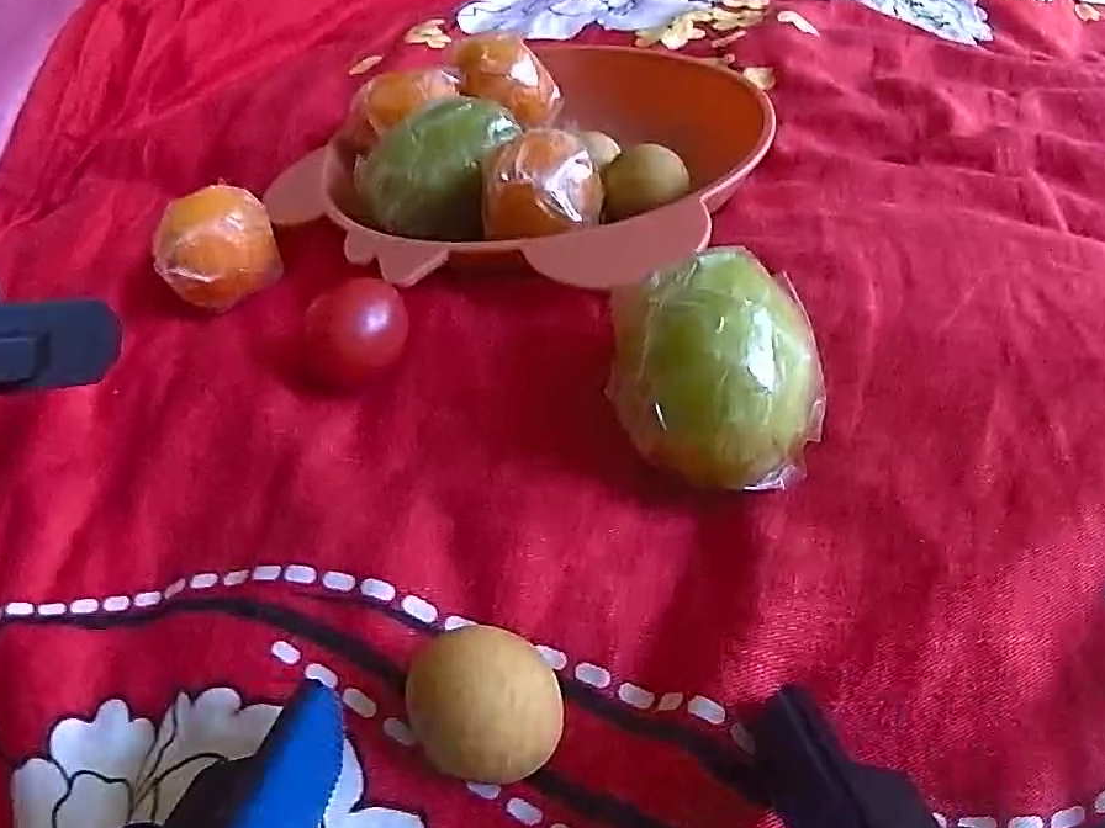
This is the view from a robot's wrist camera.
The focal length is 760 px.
A gripper closing on the small tan round fruit needs an opening of about 2.6 centimeters.
The camera depth at the red bedspread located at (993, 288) is 16.2 centimeters.
The estimated depth of the orange bowl from the camera is 22.1 centimeters.
Measured from the camera, the small tan round fruit is 11.5 centimeters away.
